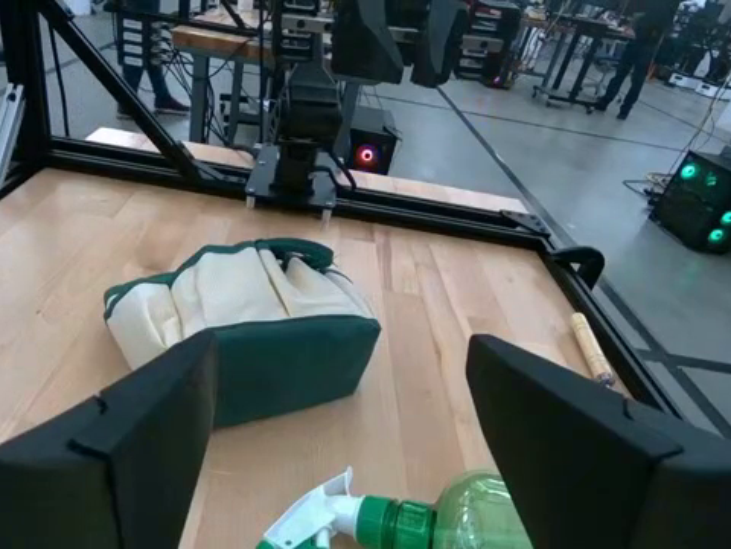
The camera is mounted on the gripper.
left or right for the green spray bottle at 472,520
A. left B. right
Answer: B
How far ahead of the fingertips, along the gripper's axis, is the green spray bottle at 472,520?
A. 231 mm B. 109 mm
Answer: B
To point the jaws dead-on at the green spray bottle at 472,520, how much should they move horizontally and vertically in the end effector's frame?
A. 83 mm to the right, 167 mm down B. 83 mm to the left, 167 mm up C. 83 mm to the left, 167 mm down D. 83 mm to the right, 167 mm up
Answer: A
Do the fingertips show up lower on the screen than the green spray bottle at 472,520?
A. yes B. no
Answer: B
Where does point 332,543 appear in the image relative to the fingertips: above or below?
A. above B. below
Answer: B
